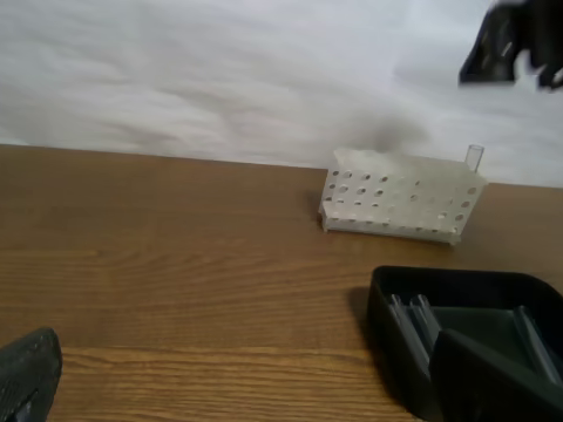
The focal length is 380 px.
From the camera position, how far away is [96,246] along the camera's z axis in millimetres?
384

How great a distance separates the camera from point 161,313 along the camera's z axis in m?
0.323

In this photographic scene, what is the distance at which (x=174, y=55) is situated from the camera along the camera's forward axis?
54.0 cm

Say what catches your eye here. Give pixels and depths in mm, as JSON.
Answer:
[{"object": "white test tube rack", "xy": [400, 196], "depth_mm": 496}]

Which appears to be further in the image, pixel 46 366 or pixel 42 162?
pixel 42 162

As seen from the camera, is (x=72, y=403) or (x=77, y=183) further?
(x=77, y=183)

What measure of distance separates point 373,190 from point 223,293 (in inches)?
9.32

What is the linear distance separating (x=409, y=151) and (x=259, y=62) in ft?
0.994

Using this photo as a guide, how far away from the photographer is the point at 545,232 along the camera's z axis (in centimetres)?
59.3

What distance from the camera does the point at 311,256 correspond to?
1.441ft

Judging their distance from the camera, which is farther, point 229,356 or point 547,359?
point 547,359

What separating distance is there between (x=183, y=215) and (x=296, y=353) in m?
0.232

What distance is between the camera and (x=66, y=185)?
1.576 ft

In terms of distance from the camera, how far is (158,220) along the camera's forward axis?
445 mm

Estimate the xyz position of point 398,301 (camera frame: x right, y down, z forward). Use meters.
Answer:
(0.110, 0.087, 0.374)

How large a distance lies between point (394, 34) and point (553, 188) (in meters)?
0.448

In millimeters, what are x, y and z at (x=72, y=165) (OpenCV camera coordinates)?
(-307, -66, 529)

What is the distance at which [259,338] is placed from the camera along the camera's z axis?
0.320m
